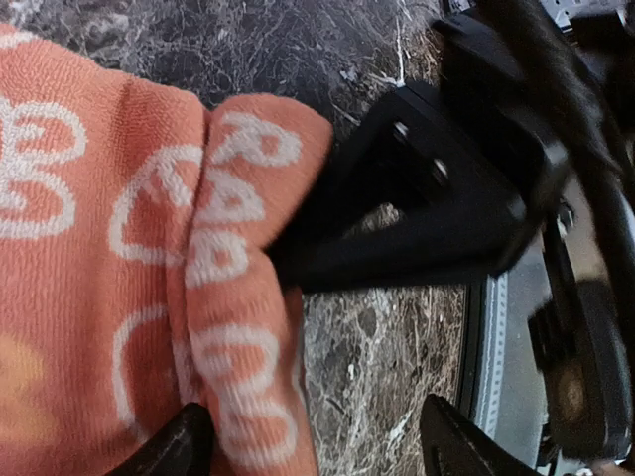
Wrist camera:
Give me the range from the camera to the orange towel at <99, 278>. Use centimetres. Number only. 8
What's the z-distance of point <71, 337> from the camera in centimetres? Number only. 7
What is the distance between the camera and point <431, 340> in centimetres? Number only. 22
